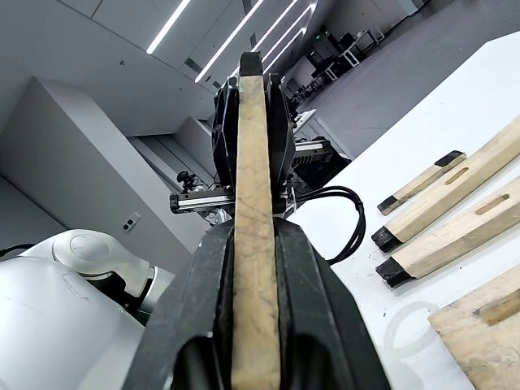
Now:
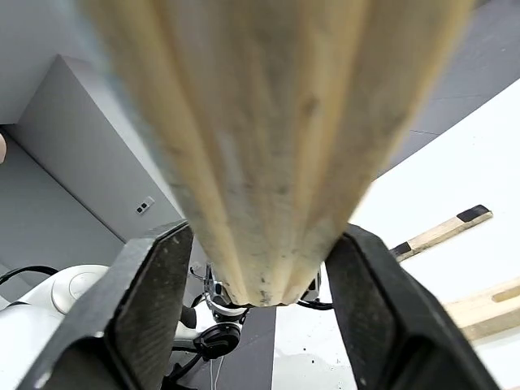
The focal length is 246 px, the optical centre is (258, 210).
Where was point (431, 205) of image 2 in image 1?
[411, 163]
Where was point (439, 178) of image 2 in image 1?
[415, 141]
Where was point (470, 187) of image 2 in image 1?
[443, 141]
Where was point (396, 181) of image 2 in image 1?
[377, 154]
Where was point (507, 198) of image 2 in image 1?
[477, 141]
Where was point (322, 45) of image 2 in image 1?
out of view
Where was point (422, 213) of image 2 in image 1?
[404, 171]
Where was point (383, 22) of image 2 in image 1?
out of view
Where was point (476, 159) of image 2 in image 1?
[446, 119]
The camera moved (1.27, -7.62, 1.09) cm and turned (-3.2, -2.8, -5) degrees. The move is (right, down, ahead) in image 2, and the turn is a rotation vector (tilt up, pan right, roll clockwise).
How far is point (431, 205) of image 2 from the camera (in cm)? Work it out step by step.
In image 1: (411, 163)
Lens distortion: small
With the camera's turn undone = (411, 163) rotated by (3.2, 2.8, 5) degrees = (434, 162)
Shift in y = 162 - 205 = -43 px
Pixels from centre = 162 - 210 = -48 px
Depth = (focal length * move down - pixels from centre * move ahead) / shift = (246 * (-7.62) - (-48) * 1.09) / (-43) = (-1874.52 - (-52.32)) / (-43) = -1822.2 / (-43) = 42.4 cm
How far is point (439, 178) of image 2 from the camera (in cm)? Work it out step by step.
In image 1: (415, 141)
Lens distortion: small
With the camera's turn undone = (415, 141) rotated by (3.2, 2.8, 5) degrees = (442, 139)
Shift in y = 139 - 178 = -39 px
Pixels from centre = 139 - 210 = -71 px
Depth = (focal length * move down - pixels from centre * move ahead) / shift = (246 * (-7.62) - (-71) * 1.09) / (-39) = (-1874.52 - (-77.39)) / (-39) = -1797.13 / (-39) = 46.1 cm
